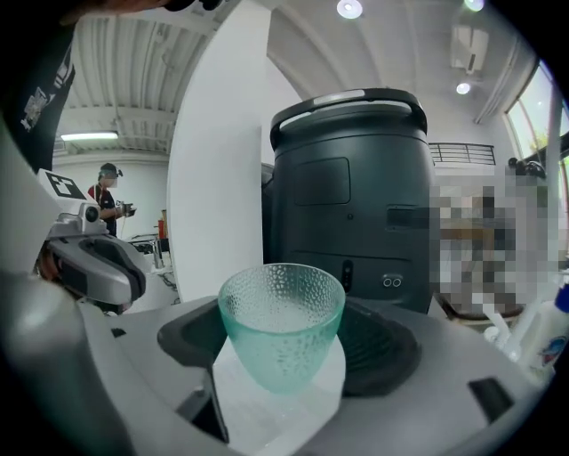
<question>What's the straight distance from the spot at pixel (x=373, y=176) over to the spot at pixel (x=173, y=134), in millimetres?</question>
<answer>That's roughly 466 mm.</answer>
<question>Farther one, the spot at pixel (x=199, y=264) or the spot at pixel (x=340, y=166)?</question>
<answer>Looks like the spot at pixel (x=340, y=166).</answer>
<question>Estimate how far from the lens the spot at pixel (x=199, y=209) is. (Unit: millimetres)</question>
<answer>Somewhere near 258 mm.</answer>
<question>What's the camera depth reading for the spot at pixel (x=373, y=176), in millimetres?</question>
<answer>Somewhere near 275 mm.</answer>
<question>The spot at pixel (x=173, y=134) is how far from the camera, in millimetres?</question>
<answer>Around 205 mm.</answer>
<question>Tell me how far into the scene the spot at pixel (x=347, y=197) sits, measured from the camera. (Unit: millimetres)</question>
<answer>Looks like 308 mm.</answer>
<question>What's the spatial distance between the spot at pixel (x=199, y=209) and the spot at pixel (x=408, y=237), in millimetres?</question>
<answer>About 476 mm, straight-line.</answer>
